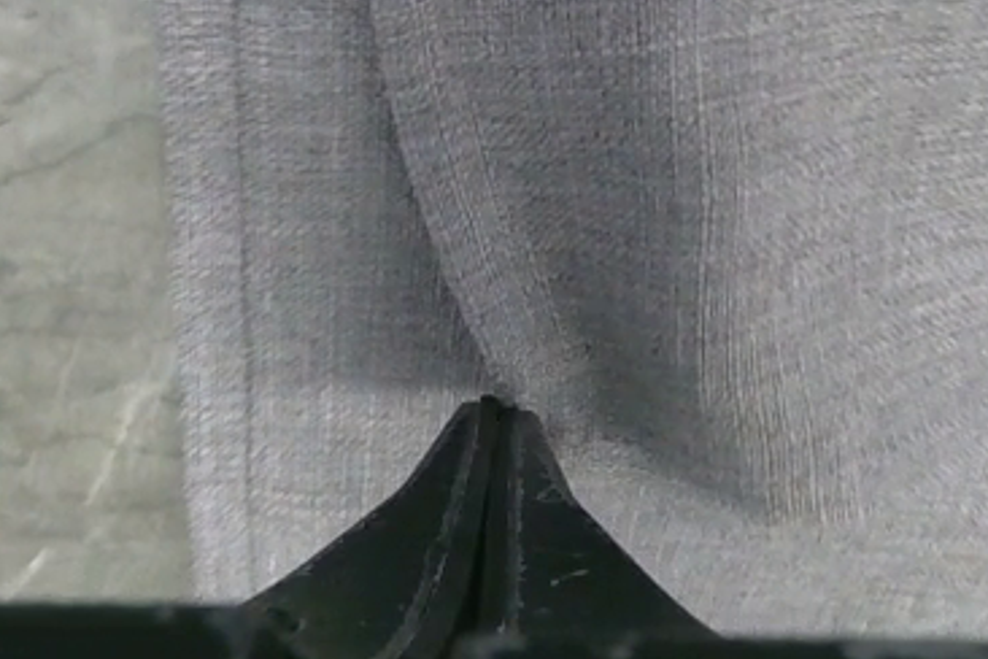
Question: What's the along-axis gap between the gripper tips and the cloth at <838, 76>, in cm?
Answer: Roughly 2.8 centimetres ahead of the tips.

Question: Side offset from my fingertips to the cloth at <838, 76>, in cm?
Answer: For the cloth at <838, 76>: 4.3 centimetres to the right.

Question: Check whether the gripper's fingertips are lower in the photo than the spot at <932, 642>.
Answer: No.

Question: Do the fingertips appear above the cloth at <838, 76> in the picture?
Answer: No.

